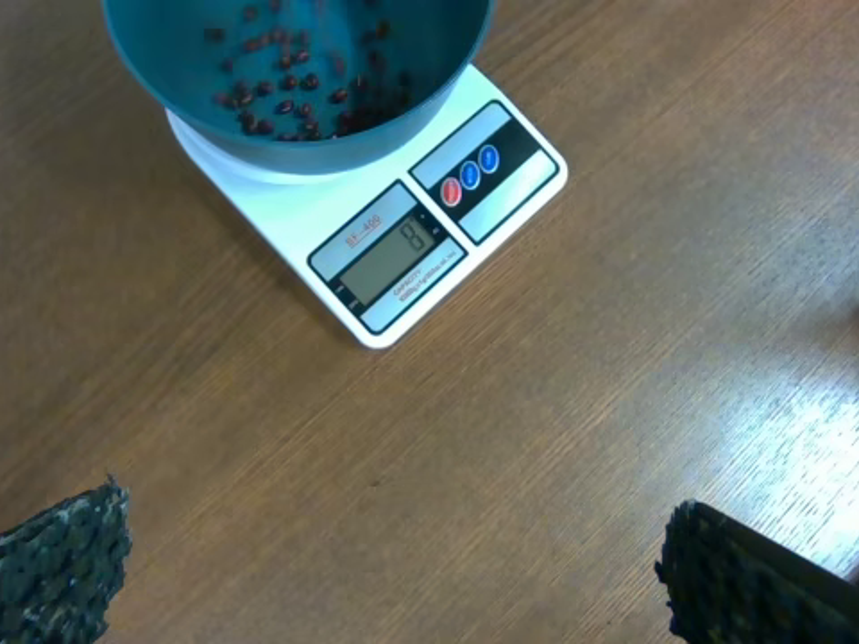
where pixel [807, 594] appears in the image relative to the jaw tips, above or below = Below.
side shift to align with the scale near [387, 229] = Left: 0.4 inches.
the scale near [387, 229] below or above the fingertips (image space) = Above.
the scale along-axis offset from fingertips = 9.0 inches.
